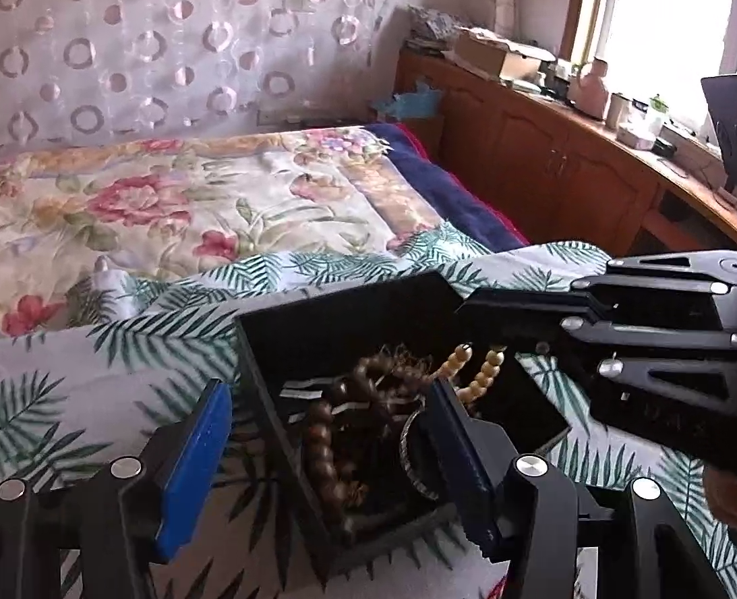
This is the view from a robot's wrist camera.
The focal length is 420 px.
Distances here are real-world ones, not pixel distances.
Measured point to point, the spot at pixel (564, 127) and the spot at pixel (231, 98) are 145.2 cm apart.
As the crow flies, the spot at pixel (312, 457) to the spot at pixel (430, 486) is 6.1 cm.
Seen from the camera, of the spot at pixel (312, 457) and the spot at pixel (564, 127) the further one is the spot at pixel (564, 127).
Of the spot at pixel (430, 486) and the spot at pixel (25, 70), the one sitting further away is the spot at pixel (25, 70).
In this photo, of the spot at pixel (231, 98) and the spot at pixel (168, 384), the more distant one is the spot at pixel (231, 98).
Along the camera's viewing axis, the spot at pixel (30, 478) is 15.3 cm out.
